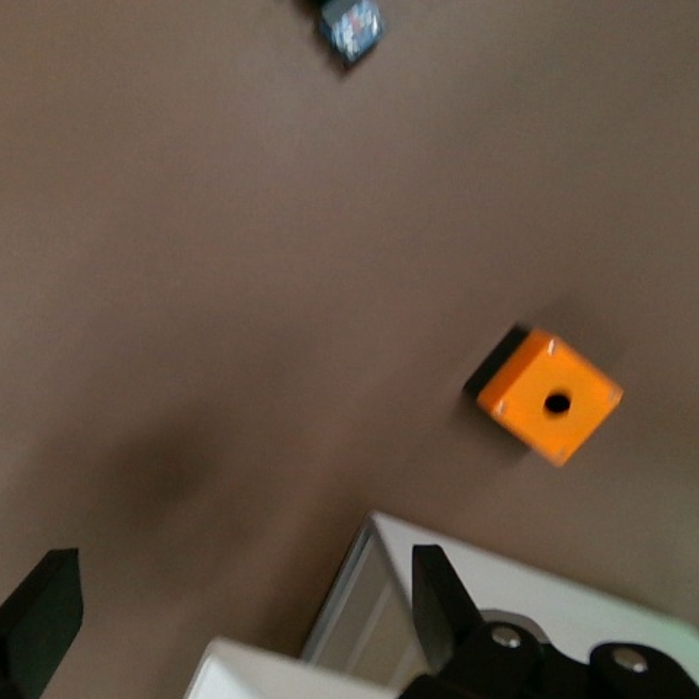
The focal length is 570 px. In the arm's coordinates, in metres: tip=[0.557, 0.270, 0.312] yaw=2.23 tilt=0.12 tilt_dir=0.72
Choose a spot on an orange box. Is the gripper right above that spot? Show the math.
Orange box: at (535, 385)
Going straight down, the gripper lands at: (264, 332)
Offset right in the picture ≈ 0.207 m
Offset up in the picture ≈ -0.032 m
Picture right, in the arm's axes = (cos(yaw), sin(yaw)) = (cos(2.23), sin(2.23)) = (-0.612, 0.790)
Picture up, in the arm's axes = (-sin(yaw), cos(yaw)) = (-0.790, -0.612)
Move = offset right × picture right + offset up × picture up = 0.207 × (-0.612, 0.790) + (-0.032) × (-0.790, -0.612) = (-0.101, 0.183) m
Target = tip + move = (0.557, 0.270) + (-0.101, 0.183) = (0.456, 0.453) m
Distance to move = √((-0.101)² + 0.183²) = 0.209 m
Lined up (within 0.02 m)? 0.209 ≥ 0.02, so no
